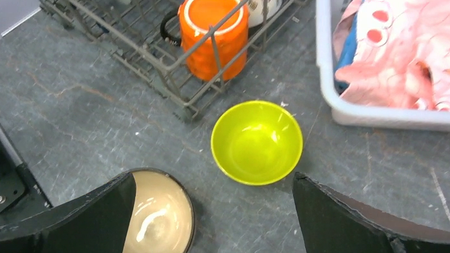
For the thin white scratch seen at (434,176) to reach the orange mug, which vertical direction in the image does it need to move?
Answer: up
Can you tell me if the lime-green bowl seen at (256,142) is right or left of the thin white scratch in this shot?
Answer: left
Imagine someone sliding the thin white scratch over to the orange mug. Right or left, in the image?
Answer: left
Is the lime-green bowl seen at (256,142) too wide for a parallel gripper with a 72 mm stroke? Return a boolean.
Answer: true
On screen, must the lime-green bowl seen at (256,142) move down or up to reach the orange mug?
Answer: up
